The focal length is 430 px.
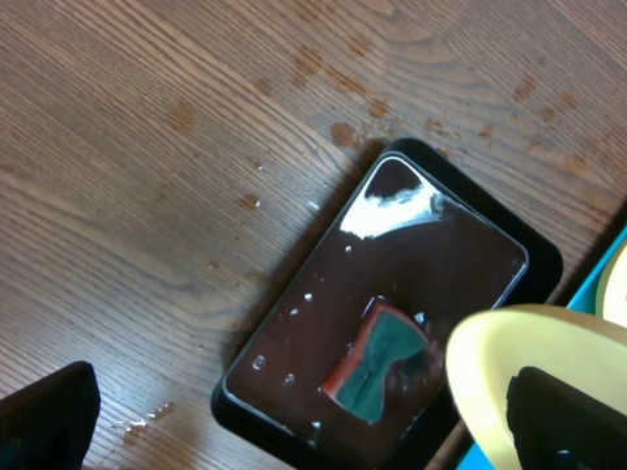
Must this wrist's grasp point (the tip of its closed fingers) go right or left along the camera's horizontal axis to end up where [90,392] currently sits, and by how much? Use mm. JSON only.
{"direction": "left", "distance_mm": 46}

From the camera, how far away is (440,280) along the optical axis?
14.90 inches

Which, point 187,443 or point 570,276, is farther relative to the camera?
point 570,276

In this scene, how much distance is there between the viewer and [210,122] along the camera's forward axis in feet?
1.113

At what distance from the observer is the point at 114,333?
34.4 centimetres

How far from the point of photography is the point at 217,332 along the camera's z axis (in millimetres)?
357

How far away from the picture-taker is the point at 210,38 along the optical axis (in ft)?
1.093

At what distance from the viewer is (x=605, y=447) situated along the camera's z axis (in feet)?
0.223

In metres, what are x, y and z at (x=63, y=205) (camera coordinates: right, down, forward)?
(-0.197, -0.023, 0.329)

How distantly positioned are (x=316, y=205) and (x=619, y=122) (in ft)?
0.957

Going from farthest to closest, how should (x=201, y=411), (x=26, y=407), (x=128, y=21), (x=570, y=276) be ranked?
(x=570, y=276)
(x=201, y=411)
(x=128, y=21)
(x=26, y=407)

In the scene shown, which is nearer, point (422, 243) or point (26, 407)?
point (26, 407)

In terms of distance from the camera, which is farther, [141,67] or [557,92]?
[557,92]

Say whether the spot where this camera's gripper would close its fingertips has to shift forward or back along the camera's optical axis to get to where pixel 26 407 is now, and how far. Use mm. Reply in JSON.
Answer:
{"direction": "back", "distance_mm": 25}

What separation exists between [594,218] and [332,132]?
0.261m

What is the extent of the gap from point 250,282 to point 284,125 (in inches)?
5.24

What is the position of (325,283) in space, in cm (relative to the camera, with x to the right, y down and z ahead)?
(1.0, 4.2, 36.3)

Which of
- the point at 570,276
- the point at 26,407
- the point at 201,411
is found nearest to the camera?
the point at 26,407

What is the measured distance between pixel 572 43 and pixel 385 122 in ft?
0.607

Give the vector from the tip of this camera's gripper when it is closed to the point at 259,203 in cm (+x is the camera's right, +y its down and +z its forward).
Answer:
(-4.2, -6.0, 25.7)

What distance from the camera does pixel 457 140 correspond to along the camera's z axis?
0.371 m

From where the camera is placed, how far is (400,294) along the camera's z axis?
0.374 meters

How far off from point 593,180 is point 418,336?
0.217 metres

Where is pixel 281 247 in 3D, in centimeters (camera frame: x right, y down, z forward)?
(-2.7, 1.0, 35.8)

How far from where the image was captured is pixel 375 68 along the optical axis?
355 millimetres

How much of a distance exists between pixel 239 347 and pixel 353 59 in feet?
0.854

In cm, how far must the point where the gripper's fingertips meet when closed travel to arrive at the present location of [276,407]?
29.8
